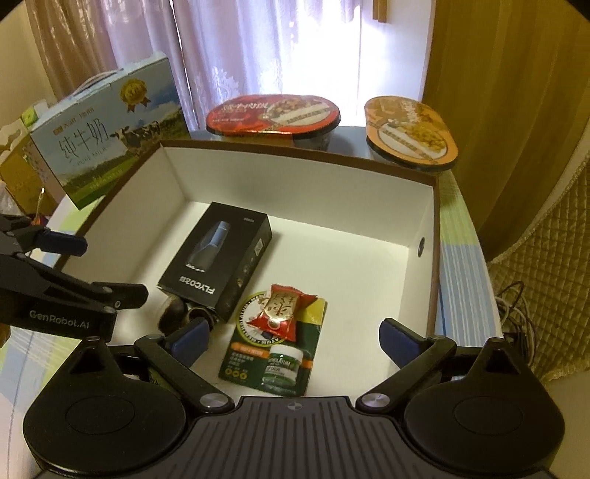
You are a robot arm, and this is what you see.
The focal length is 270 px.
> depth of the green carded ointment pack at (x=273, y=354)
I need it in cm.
approx. 24.2 centimeters
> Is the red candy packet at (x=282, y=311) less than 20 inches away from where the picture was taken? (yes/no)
yes
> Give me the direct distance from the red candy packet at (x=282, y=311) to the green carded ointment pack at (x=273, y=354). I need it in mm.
approx. 42 millimeters
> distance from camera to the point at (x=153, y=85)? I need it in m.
approx. 0.352 meters
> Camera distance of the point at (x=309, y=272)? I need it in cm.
approx. 31.9 centimeters
